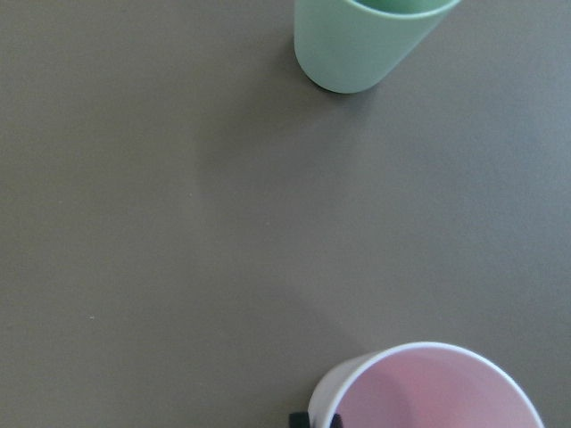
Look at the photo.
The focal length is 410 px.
The z-distance from the camera to the surface at (539, 324) is nine inches.
From the lens, the surface at (318, 403) is about seven inches away.
The camera sees the surface at (492, 139) at a depth of ten inches.
The segment joining the surface at (124, 179) and the surface at (18, 135) has a length of two inches.
The surface at (402, 225) has a depth from the camera of nine inches.
As the crow flies, the surface at (318, 403) to the surface at (518, 314) is five inches.
The surface at (518, 314) has a depth from the camera of nine inches.
From the lens, the surface at (124, 179) is about eight inches away.
